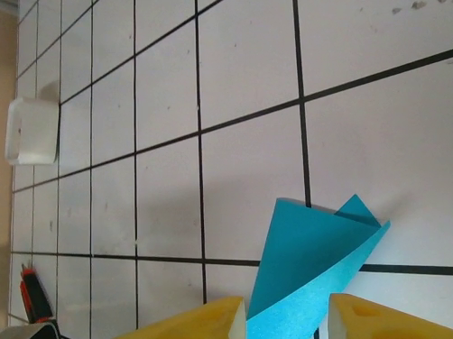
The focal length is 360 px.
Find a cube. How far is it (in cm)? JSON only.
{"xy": [31, 130], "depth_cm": 45.1}
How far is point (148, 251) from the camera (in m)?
0.32
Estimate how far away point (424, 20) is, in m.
0.17
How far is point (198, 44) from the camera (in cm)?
28.9
